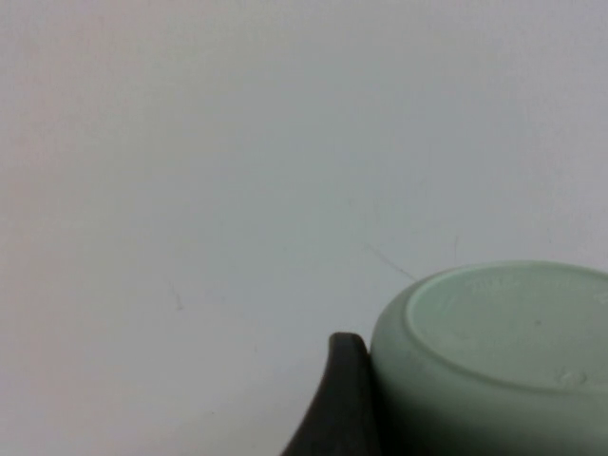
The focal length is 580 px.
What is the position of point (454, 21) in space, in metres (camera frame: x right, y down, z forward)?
(0.109, -0.157, 0.429)

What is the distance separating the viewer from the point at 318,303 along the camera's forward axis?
46.6cm

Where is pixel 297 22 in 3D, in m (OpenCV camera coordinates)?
(-0.006, -0.149, 0.408)

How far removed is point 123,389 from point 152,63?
246 mm

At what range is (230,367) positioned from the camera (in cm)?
46.6

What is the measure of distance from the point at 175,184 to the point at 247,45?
11.3cm

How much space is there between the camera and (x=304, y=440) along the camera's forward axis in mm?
78

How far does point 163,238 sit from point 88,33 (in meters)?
0.15

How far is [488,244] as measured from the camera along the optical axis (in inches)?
19.15

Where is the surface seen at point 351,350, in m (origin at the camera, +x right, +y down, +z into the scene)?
(0.008, 0.021, 0.106)

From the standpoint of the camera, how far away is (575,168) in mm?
483

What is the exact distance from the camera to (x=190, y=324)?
1.475ft

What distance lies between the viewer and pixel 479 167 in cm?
46.2

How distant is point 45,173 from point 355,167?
0.22 m

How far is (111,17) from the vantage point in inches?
15.16

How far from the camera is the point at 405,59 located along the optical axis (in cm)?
42.8

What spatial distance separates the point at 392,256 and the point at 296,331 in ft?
0.32

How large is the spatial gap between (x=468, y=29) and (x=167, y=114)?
22.9 cm
